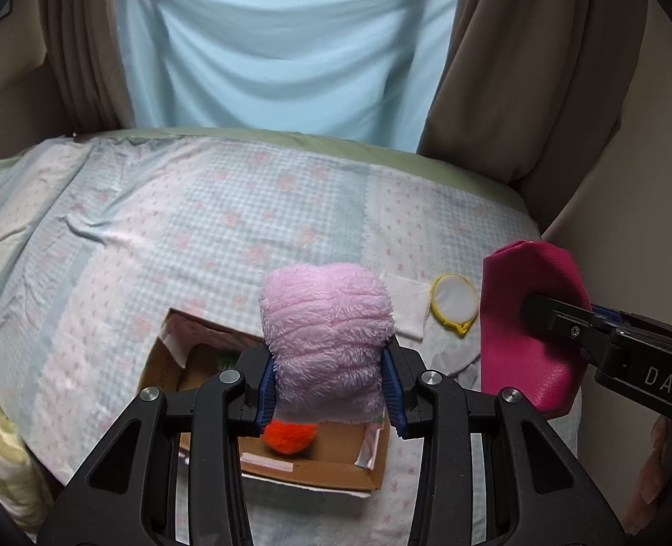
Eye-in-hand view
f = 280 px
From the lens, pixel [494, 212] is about 65 cm away.
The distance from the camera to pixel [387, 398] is 9 cm.
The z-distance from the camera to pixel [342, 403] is 9 cm.
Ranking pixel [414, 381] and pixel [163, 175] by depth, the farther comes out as pixel [163, 175].
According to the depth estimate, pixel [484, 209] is 65 cm from the camera.
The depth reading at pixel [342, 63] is 71 cm.
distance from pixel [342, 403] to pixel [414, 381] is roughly 3 cm
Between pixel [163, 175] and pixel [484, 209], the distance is 87 cm.
